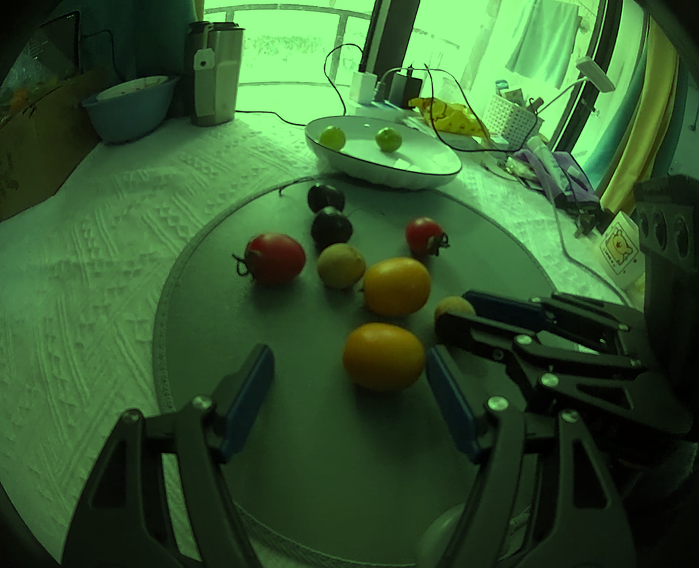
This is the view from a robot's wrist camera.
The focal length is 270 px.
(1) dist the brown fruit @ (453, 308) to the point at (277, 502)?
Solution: 0.130 meters
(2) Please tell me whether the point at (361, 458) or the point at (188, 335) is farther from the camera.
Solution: the point at (188, 335)
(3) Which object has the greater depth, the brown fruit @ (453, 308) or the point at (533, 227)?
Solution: the point at (533, 227)
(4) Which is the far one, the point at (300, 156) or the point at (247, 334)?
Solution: the point at (300, 156)
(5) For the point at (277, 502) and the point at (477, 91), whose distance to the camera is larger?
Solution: the point at (477, 91)
